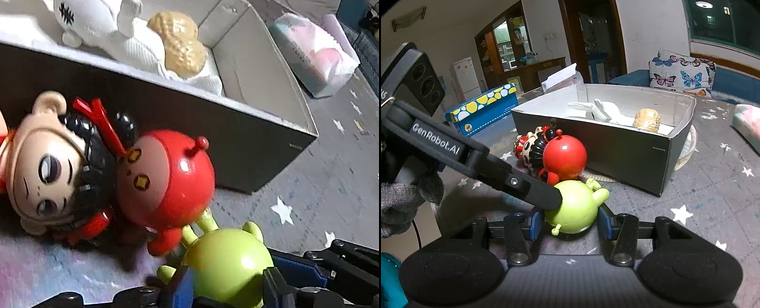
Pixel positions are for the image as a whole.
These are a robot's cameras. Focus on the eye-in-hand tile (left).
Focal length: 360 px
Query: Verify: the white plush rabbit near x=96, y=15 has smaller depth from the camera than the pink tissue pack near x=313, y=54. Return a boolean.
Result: True
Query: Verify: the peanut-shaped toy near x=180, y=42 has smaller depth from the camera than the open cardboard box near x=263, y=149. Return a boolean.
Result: False
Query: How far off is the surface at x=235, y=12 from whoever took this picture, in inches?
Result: I'd estimate 13.5 in.
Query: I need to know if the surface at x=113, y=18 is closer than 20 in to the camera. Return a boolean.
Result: True
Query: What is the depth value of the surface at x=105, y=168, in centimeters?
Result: Roughly 15.3 cm.
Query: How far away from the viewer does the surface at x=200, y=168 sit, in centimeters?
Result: Estimated at 16.1 cm.
